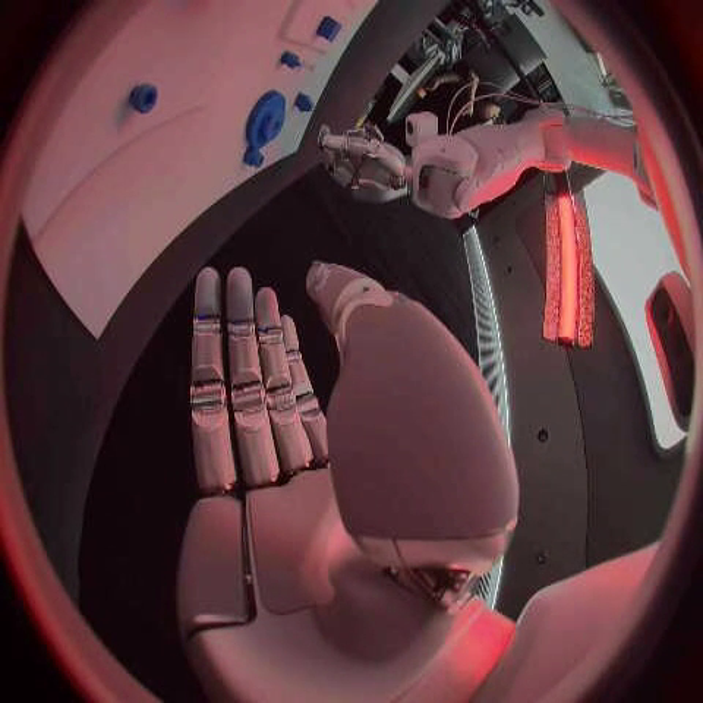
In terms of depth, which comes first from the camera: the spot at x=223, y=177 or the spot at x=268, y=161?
The spot at x=223, y=177
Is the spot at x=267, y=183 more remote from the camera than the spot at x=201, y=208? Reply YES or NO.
YES
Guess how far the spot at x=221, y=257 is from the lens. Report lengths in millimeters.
About 296 millimetres
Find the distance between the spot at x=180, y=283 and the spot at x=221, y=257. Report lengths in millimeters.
About 100 millimetres
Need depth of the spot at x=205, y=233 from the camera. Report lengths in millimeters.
About 216 millimetres
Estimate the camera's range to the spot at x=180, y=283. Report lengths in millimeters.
About 215 millimetres
